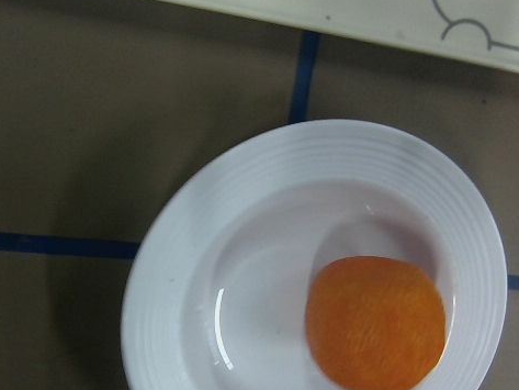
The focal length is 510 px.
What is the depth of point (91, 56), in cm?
24.9
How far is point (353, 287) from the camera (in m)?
0.254
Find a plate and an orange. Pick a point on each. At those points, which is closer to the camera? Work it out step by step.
Plate: at (228, 388), depth ≈ 29.7 cm
Orange: at (374, 311), depth ≈ 24.4 cm
Compare the depths: 24.4 < 29.7
Closer: orange
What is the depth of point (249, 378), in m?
0.306
